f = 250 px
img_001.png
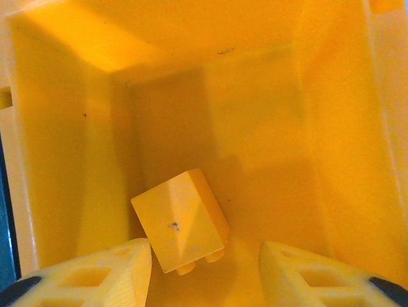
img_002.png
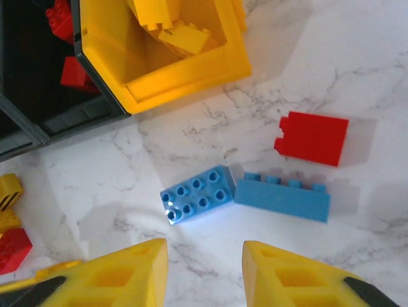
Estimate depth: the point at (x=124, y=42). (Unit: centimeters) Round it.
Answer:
24 cm or so.
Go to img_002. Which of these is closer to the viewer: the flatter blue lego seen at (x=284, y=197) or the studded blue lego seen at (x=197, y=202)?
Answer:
The flatter blue lego is nearer.
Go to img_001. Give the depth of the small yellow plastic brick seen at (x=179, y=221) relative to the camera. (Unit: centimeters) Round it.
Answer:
11 cm, roughly.
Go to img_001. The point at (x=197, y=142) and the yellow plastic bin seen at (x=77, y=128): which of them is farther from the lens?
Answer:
The more distant is the point at (x=197, y=142).
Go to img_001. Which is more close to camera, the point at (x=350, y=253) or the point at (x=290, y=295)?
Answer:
The point at (x=290, y=295) sits closer.
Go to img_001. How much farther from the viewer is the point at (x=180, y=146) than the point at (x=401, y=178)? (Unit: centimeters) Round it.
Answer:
Something like 9 cm.
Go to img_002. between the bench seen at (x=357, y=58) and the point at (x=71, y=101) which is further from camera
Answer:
The point at (x=71, y=101) lies farther out.
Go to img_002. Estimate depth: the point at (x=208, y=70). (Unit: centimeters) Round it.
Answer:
That's 20 cm.
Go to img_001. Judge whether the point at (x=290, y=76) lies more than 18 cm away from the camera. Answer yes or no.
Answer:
no
